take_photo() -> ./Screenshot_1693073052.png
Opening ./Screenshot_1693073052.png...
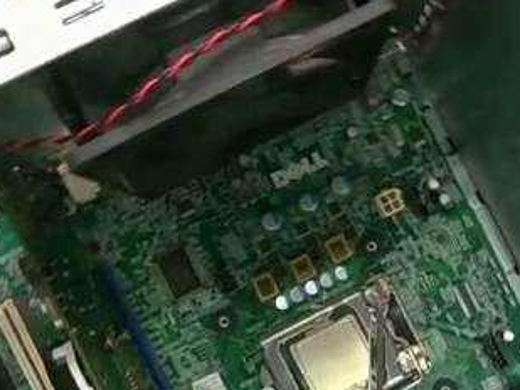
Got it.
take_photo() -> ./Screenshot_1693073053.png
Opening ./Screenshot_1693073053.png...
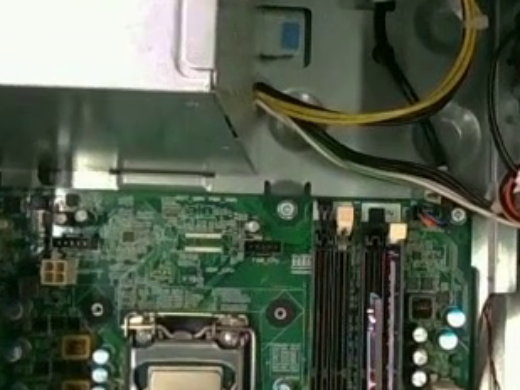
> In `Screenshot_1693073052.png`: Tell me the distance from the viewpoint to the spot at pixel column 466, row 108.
0.271 m.
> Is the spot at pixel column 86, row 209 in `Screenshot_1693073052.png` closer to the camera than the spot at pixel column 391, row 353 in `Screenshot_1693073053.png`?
No.
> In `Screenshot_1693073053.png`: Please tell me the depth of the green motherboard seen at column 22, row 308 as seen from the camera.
0.280 m.
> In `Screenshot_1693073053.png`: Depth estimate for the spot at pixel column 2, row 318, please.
0.284 m.
